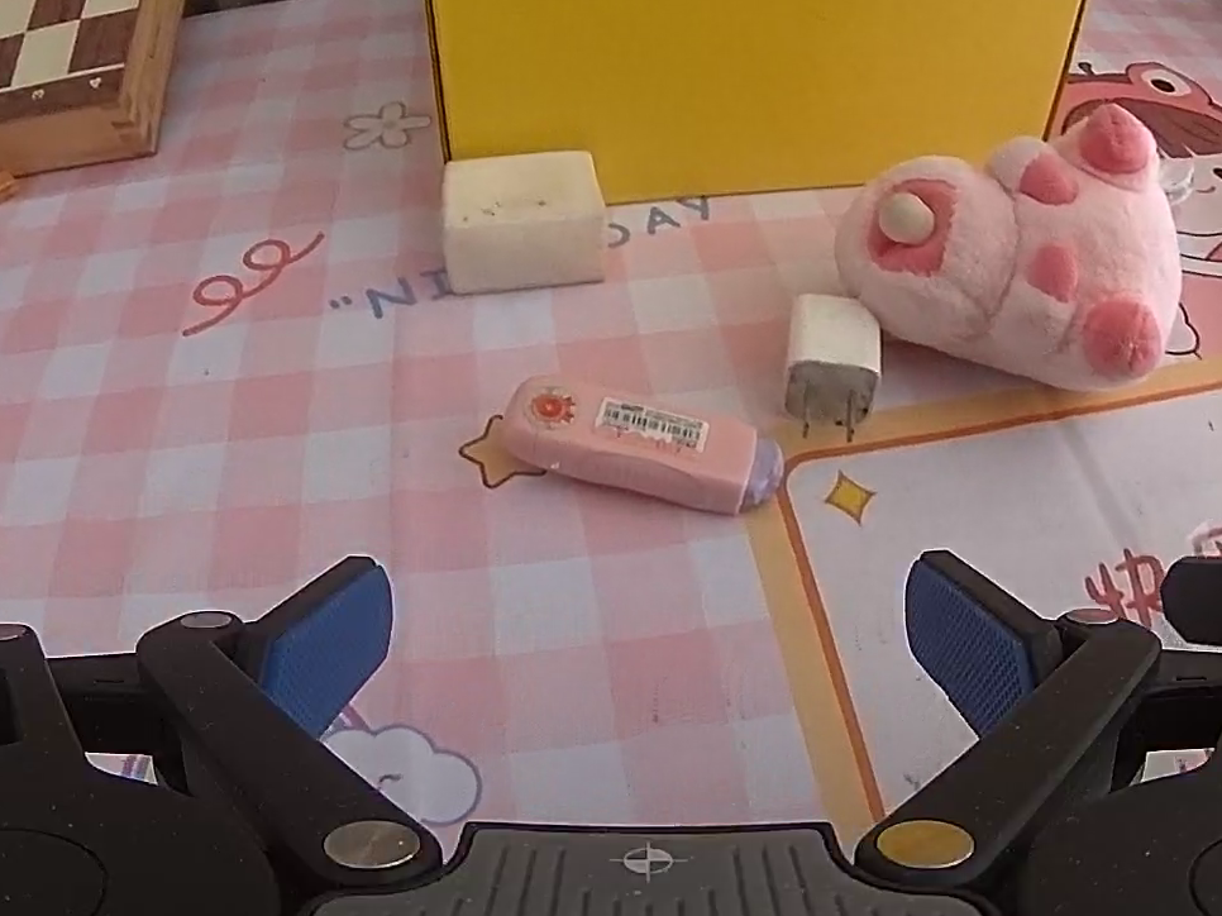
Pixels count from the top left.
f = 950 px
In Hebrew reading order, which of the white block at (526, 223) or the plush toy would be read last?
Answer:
the white block
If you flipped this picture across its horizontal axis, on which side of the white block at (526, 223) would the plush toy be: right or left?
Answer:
right
